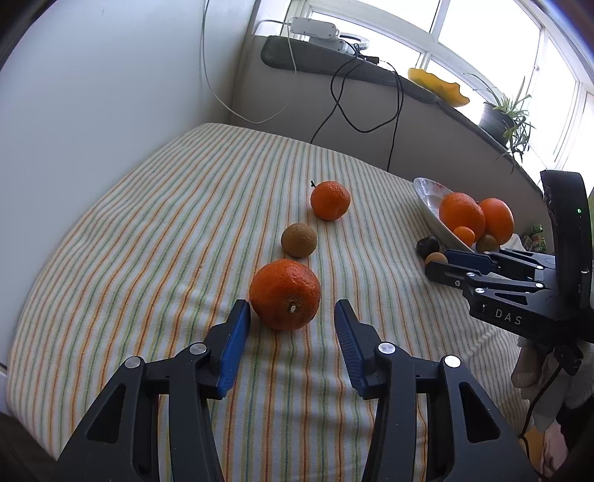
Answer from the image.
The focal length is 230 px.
<question>the spot where the wrinkled orange @ 285,294 is: what camera-relative move (left/right, up/down, forward/back) gets the small brown fruit @ 299,240 there?</question>
<answer>8mm to the left, 27mm down, 50mm back</answer>
<question>If the tangerine stays put, does the wrinkled orange @ 285,294 need a nudge closer to the camera or farther from the camera to meet it?</question>
<answer>farther</answer>
<question>Does the small brown fruit @ 299,240 exceed the width that fits between gripper fingers opened to 10mm?</question>
<answer>yes</answer>
<question>On screen, must the tangerine move down or up to reach the wrinkled orange @ 285,294?</question>
<answer>down</answer>
